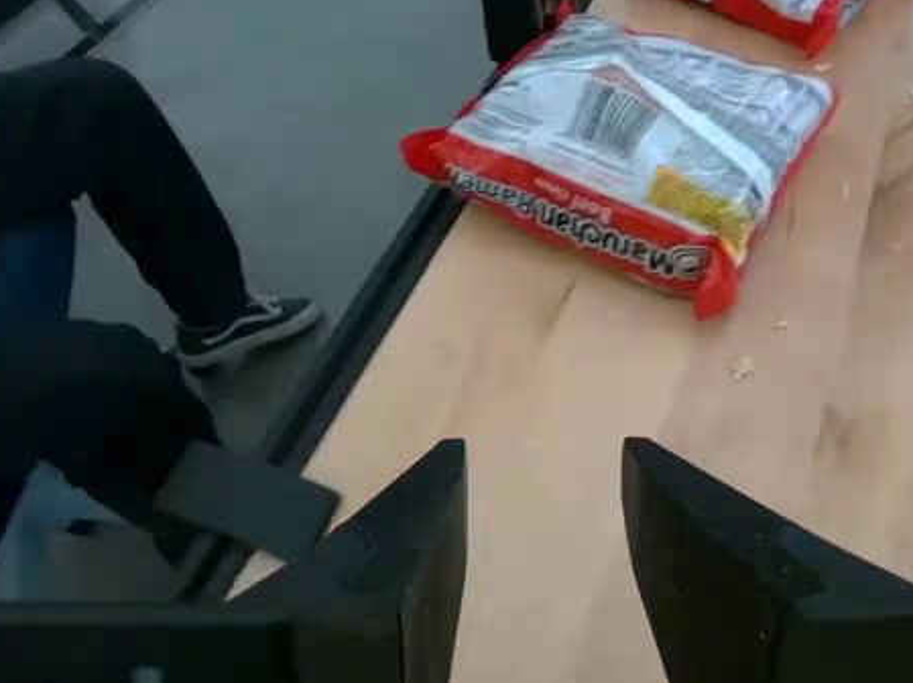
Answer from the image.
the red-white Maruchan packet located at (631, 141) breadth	11.2 cm
